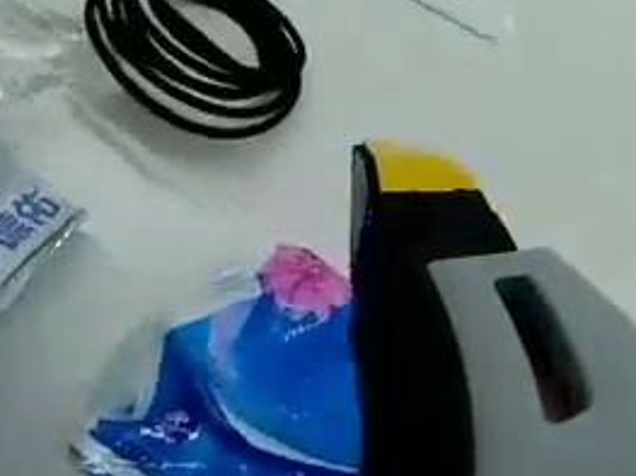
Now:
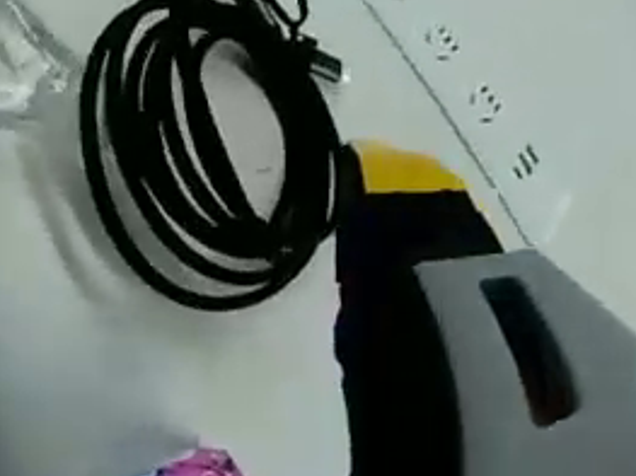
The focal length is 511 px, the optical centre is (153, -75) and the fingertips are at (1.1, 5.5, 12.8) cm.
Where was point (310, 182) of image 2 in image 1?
[275, 37]
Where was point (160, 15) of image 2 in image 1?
out of view
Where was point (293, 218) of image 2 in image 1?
[274, 61]
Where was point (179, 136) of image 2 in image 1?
[166, 39]
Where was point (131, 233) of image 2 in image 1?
[163, 103]
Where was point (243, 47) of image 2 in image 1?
out of view
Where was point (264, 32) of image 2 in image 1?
out of view
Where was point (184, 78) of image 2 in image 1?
[151, 2]
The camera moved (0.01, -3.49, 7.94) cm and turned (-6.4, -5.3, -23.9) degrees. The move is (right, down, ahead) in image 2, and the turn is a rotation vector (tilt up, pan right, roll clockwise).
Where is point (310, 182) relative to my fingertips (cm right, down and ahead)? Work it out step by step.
Match in image 1: (275, 37)
Lens distortion: too large to triangulate
Estimated depth ≈ 14.9 cm
Right of the camera ≈ 5.2 cm
Down from the camera ≈ 8.6 cm
Offset = (right, down, depth) - fingertips = (5.2, 8.6, 14.9) - (1.1, 5.5, 12.8) = (4.1, 3.1, 2.1) cm
Between the fingers? no
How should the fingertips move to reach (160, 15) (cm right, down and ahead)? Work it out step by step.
Match in image 1: out of view, so can't triangulate
Estimated depth ≈ 19.7 cm
Right of the camera = (x - centre x) · depth / focal length = (160 - 153) · 19.7 / 511 = 0.3 cm
Down from the camera = (y - centre y) · depth / focal length = (15 - (-75)) · 19.7 / 511 = 3.5 cm
Offset = (right, down, depth) - fingertips = (0.3, 3.5, 19.7) - (1.1, 5.5, 12.8) = (-0.8, -2.0, 6.9) cm
Between the fingers? no
